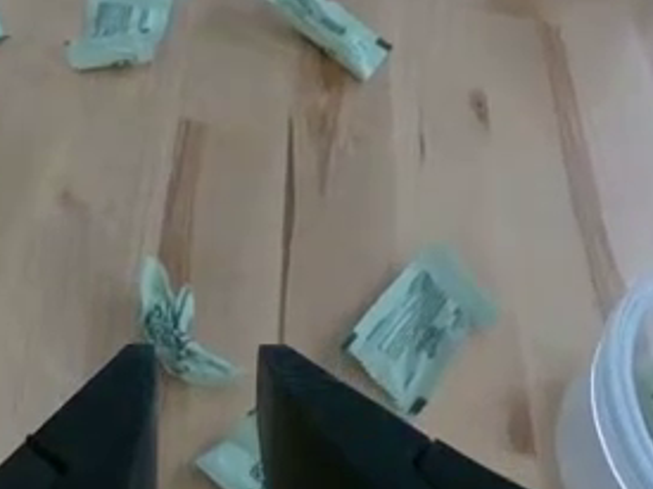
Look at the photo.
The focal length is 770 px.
dist the crumpled packet located at <179, 328> to the spot at <544, 62> ... 0.231 metres
the spot at <499, 421> ↔ the spot at <542, 174> distance ... 0.117 metres
3D dist the spot at <22, 164> to the spot at <60, 39> ... 0.066 metres
the crumpled packet located at <179, 328> z distance from camera ... 0.242 metres
the spot at <77, 359> depth ... 0.227 metres
closer to camera (the spot at <542, 174> vs the spot at <404, 395>) ... the spot at <404, 395>
distance camera to the spot at <499, 421> ... 0.269 metres
